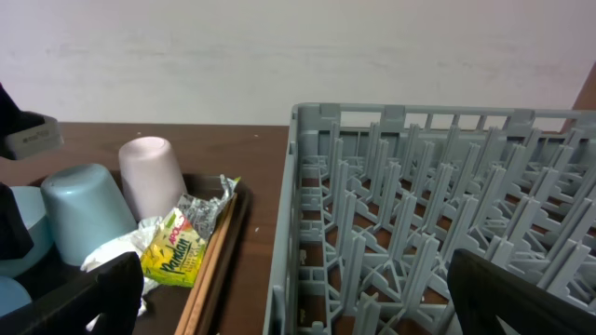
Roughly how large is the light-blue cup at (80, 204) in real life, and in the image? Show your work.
True size ≈ 8.1 cm
Edge pixels: (63, 170), (100, 244)
Size in the image = √((100 - 63)² + (244 - 170)²) = 83 px
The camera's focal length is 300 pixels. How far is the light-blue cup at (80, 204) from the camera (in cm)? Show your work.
Depth = focal length × true size / size in the image = 300 × 8.1 / 83 = 29.3 cm
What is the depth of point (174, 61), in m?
0.556
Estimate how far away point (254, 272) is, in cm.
30.2
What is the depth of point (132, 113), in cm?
60.8
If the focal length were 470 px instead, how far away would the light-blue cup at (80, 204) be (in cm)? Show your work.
Depth = focal length × true size / size in the image = 470 × 8.1 / 83 = 45.9 cm
